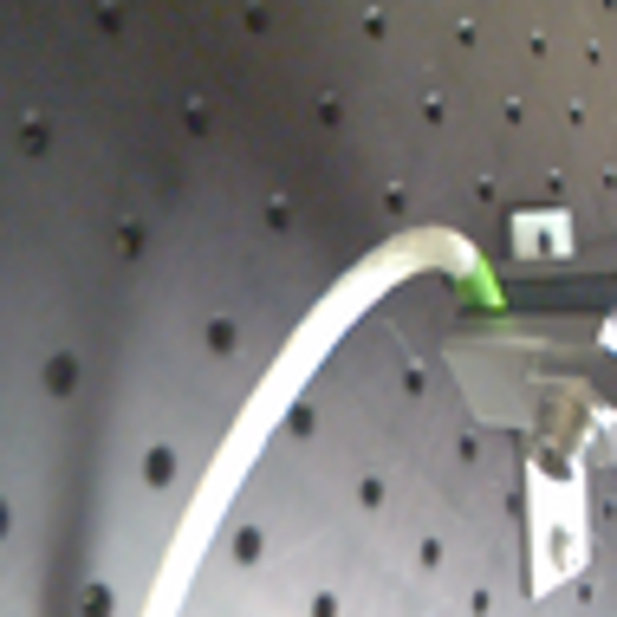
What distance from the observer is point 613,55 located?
234mm

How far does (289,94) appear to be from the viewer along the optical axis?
154 mm

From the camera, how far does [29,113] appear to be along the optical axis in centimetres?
12.2

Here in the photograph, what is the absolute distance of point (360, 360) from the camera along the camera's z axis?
6.37 inches

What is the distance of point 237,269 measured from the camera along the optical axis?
0.14 metres

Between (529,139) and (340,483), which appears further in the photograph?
(529,139)

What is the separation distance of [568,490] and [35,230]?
0.16 metres

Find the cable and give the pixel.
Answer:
[282,412]

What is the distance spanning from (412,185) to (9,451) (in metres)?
0.11

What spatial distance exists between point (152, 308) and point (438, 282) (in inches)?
3.06

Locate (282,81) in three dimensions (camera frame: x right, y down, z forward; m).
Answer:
(-0.006, -0.039, 0.153)

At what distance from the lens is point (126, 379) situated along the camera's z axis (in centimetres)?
13.0

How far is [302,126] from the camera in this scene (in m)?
0.15

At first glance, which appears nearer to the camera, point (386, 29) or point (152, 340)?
point (152, 340)

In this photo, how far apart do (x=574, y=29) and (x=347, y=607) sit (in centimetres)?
16.3

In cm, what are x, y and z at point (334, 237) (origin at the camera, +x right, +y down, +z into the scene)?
(0.6, -1.2, 15.9)

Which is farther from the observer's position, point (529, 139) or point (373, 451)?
point (529, 139)

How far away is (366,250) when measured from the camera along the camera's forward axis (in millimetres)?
165
